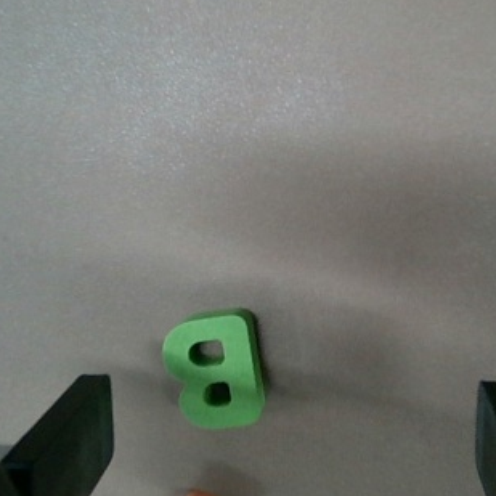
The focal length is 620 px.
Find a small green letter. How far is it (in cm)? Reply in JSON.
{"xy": [209, 352], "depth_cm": 17.8}
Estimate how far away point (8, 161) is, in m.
0.178
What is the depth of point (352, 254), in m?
0.177
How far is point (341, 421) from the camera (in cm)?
17.9
